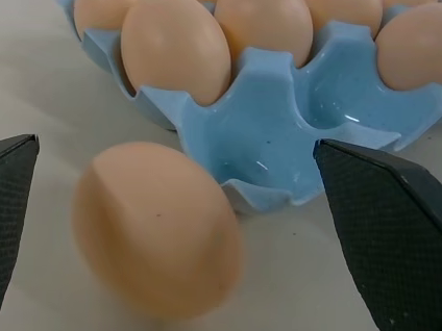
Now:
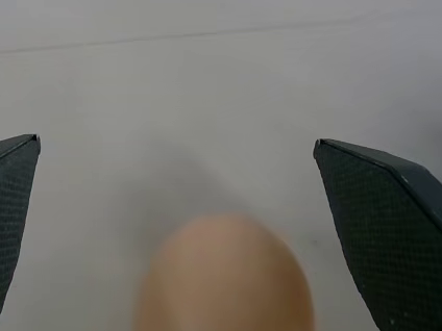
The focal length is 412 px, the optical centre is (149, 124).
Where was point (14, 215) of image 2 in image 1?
on the gripper
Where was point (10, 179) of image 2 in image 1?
on the gripper
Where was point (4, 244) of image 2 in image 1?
on the gripper
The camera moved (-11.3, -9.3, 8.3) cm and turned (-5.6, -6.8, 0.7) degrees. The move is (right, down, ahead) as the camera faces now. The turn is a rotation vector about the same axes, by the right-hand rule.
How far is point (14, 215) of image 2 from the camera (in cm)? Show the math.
In image 1: it moves with the camera, so can't triangulate
Depth ≈ 8.2 cm
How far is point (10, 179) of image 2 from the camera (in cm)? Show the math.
In image 1: it moves with the camera, so can't triangulate
Depth ≈ 8.2 cm
